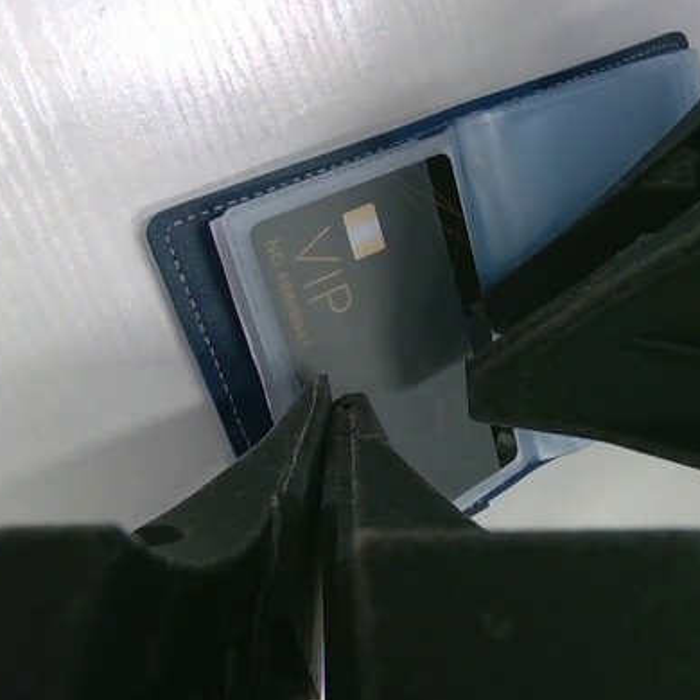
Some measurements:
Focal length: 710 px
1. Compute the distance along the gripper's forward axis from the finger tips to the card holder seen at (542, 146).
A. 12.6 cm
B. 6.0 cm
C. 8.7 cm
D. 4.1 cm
B.
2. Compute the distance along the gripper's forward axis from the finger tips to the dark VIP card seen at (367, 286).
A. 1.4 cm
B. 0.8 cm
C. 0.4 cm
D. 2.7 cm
D.
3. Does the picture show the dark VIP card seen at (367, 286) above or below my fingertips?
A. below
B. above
B.
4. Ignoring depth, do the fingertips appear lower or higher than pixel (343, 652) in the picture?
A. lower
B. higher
B.
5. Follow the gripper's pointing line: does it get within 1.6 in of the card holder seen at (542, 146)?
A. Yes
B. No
B.
